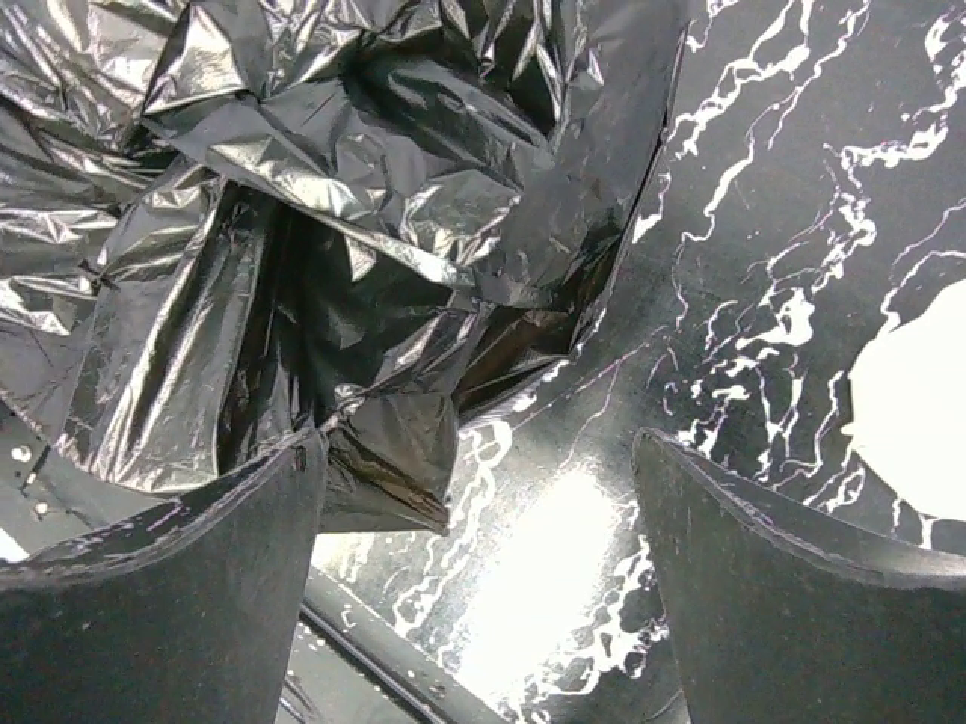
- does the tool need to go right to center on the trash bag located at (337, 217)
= no
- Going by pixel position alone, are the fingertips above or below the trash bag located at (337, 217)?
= below
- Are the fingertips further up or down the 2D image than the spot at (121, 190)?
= down
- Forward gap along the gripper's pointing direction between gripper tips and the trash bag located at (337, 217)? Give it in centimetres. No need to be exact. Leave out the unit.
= 4
